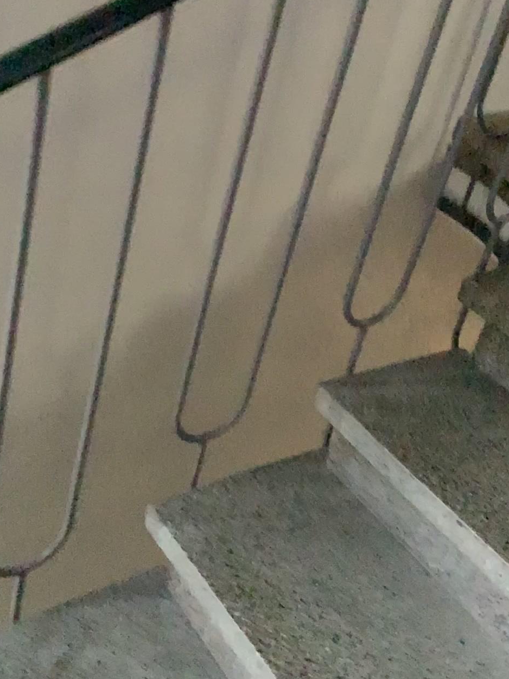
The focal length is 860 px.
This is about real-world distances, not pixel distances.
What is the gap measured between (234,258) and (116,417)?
1.45 feet

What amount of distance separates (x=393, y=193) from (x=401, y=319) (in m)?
0.57

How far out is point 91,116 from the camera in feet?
4.73

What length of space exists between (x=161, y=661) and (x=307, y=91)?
1144 millimetres

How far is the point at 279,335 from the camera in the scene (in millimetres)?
2251

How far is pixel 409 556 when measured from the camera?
1412 millimetres

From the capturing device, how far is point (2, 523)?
177cm

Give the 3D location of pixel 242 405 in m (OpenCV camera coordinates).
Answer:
(-0.02, 0.12, 1.53)

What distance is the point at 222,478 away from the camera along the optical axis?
155cm

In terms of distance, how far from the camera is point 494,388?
161 centimetres

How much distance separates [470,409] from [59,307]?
0.77 meters

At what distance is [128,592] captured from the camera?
1.45 meters

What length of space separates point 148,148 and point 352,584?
83 cm

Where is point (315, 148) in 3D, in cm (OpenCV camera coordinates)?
(11, -35, 156)

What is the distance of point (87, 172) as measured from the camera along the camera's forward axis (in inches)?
58.7

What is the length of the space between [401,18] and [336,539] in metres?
1.11

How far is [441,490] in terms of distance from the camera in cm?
133

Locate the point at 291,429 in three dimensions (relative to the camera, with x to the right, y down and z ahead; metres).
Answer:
(0.10, 0.25, 2.39)
